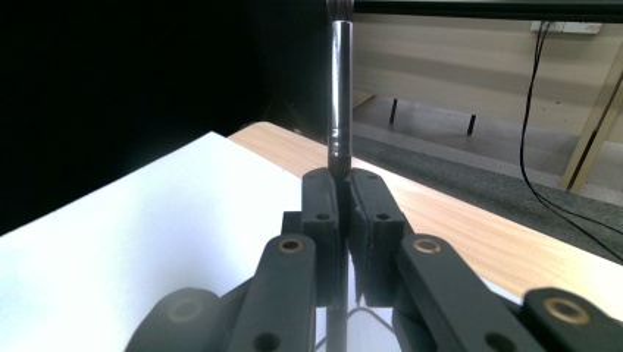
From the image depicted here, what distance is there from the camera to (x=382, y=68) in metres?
1.483

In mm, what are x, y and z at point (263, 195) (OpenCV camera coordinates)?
(-57, 25, 390)

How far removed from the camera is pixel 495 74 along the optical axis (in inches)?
46.54

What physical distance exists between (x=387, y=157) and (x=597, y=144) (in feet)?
2.594

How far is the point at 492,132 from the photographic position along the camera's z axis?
164.5 centimetres

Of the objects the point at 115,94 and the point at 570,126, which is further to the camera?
the point at 570,126

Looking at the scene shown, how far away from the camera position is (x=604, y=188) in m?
1.230

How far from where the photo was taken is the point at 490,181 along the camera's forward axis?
53.49 inches

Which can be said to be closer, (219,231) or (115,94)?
(219,231)

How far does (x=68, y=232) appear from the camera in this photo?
38.2cm

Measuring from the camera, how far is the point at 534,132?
1582mm

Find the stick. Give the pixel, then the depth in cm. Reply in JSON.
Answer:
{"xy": [338, 88], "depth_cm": 8.5}

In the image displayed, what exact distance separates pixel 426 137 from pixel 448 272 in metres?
1.759

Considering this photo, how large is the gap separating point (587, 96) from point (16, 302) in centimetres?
145.7

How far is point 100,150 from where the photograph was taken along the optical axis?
0.703 m

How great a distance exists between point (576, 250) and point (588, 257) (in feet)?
0.034

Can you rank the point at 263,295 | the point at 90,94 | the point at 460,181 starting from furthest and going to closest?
the point at 460,181
the point at 90,94
the point at 263,295

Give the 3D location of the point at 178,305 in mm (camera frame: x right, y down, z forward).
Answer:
(-22, 22, 53)
